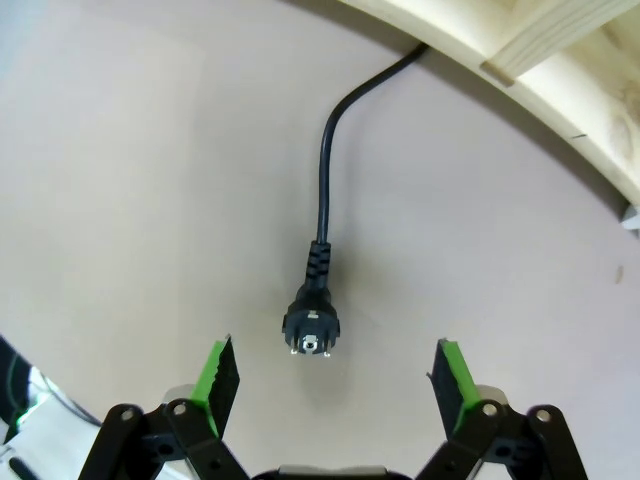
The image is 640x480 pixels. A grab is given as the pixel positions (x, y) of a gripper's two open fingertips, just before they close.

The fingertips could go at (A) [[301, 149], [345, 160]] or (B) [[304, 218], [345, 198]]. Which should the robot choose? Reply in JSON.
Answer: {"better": "B", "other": "off_balance"}

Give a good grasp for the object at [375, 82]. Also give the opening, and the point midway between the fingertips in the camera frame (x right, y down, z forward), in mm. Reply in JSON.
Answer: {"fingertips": [[301, 228], [346, 236]], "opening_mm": 30, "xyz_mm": [2, -11, 239]}

